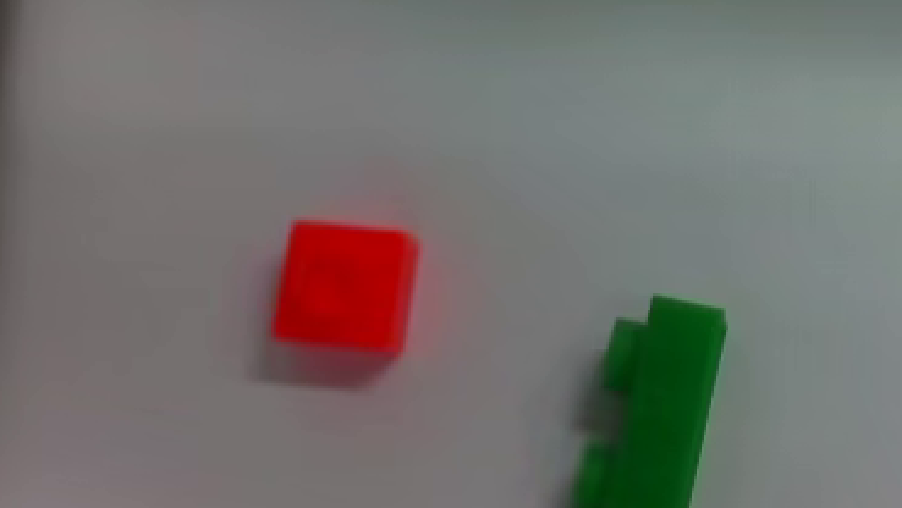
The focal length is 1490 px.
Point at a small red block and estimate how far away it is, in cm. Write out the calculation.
Location: (343, 296)
Endpoints: (282, 276), (410, 296)
Apparent size = sqrt((410 - 282)^2 + (296 - 276)^2) = 130 px
True size ≈ 1.8 cm
Depth = focal length * true size / apparent size = 1490 * 1.8 / 130 = 20.6 cm
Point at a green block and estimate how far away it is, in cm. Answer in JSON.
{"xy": [631, 484], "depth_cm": 18.8}
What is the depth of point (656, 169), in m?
0.209
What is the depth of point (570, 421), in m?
0.199
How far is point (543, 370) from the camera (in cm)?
20.1
